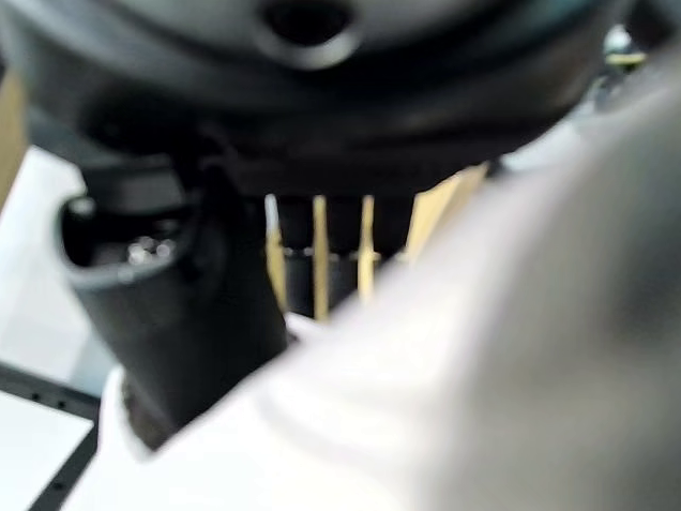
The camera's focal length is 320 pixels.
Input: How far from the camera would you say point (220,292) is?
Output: Depth: 6.4cm.
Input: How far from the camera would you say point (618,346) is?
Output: Depth: 4.5cm.
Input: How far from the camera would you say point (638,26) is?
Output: Depth: 18.6cm.
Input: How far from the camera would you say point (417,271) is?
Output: Depth: 6.6cm.
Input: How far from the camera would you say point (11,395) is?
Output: Depth: 38.9cm.
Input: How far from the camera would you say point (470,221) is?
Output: Depth: 6.4cm.
